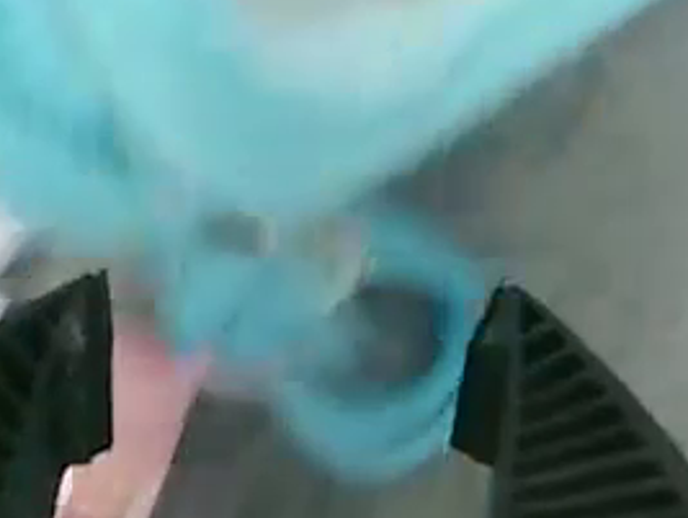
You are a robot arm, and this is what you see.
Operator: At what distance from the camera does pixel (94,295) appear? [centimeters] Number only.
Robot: 12.2
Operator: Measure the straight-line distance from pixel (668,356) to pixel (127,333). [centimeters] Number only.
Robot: 11.3
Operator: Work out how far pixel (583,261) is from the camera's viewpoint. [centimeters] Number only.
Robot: 23.7
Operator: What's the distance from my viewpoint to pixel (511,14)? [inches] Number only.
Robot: 8.8
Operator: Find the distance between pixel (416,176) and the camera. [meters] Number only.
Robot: 0.220
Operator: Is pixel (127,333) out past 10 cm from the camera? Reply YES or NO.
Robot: YES
